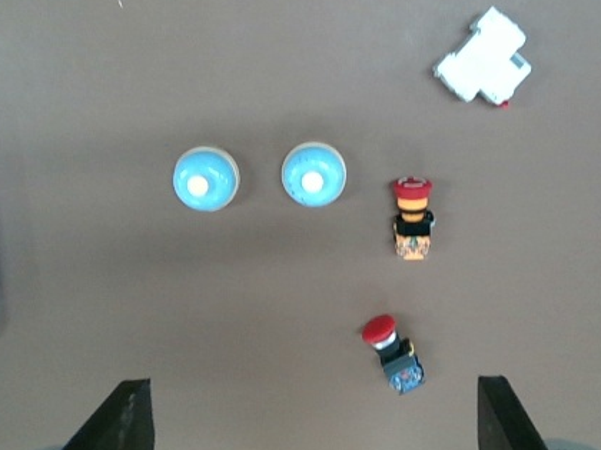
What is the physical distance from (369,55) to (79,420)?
515 mm

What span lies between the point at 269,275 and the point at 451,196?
0.205 m

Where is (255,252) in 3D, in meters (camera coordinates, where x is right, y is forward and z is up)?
(-0.045, 0.585, -0.027)

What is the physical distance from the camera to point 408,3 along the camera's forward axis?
1.640 feet

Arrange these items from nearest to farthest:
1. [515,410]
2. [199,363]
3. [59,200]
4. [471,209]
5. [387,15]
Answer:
[515,410] → [387,15] → [471,209] → [59,200] → [199,363]

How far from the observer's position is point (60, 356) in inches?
25.18

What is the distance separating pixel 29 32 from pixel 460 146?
1.419ft

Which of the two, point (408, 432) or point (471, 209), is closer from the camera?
point (471, 209)

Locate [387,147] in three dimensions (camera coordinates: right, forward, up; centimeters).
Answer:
(8.6, 54.1, 7.7)

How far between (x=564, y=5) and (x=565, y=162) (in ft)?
0.495

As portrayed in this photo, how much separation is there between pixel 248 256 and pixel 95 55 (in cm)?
24.9

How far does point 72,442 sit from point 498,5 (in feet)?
1.649

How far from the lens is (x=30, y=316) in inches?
24.76

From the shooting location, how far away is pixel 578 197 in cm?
53.4

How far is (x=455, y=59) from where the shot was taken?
480mm

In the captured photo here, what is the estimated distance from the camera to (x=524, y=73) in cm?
47.6

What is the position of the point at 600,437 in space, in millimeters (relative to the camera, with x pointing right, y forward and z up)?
(336, 606, -240)

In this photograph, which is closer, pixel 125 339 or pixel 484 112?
pixel 484 112

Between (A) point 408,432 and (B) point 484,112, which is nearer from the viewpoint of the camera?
(B) point 484,112

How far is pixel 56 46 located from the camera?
54.5 cm

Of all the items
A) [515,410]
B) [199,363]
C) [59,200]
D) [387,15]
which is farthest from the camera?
[199,363]

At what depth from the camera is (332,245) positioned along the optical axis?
57.5cm

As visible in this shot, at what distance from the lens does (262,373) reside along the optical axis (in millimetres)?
623
